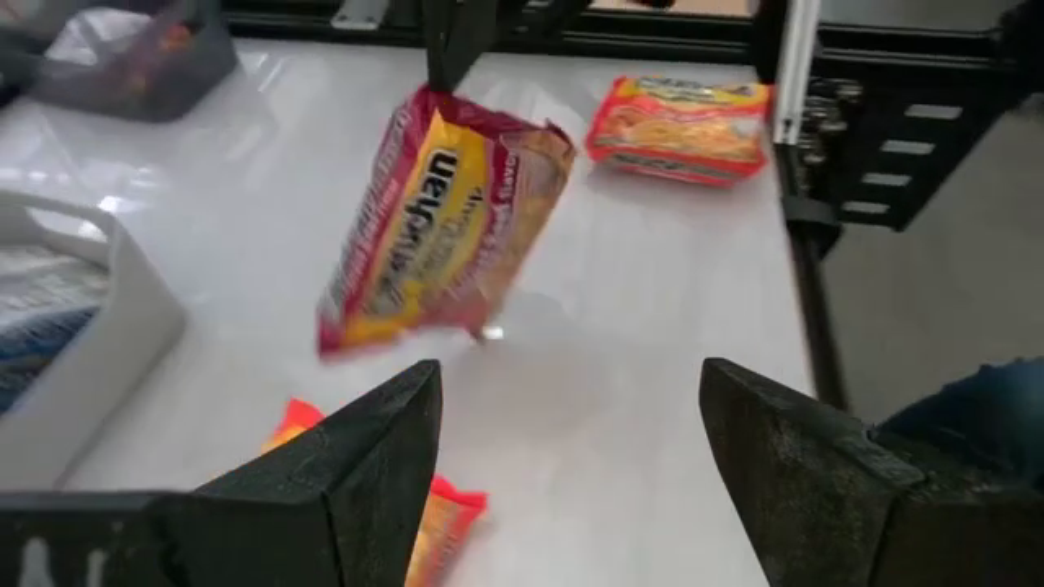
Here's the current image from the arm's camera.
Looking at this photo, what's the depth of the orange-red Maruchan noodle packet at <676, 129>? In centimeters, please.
I'd estimate 40.8 cm.
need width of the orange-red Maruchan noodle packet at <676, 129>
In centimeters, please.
Approximately 12.8 cm.
